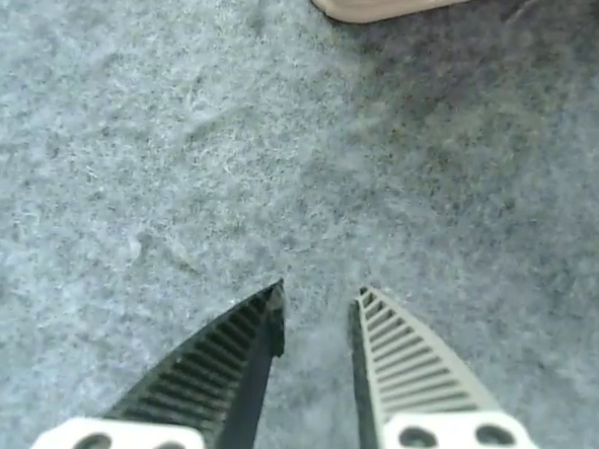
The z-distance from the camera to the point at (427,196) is 13.6 centimetres.
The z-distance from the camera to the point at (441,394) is 8.5 centimetres.
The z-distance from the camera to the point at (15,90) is 15.8 centimetres.
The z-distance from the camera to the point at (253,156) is 14.4 centimetres.
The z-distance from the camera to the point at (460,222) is 13.4 centimetres.
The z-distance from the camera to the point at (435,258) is 13.4 centimetres.
